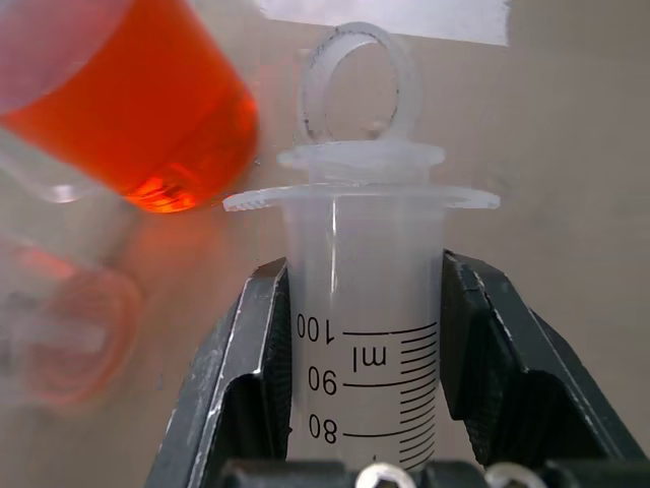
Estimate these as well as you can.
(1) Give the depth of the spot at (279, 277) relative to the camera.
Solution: 8.1 centimetres
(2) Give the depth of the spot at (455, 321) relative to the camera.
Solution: 7.5 centimetres
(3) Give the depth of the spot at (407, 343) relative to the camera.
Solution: 7.8 centimetres
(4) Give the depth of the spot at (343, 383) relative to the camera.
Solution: 7.8 centimetres
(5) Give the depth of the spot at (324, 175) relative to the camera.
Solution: 8.5 centimetres
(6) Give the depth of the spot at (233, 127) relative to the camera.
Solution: 17.0 centimetres
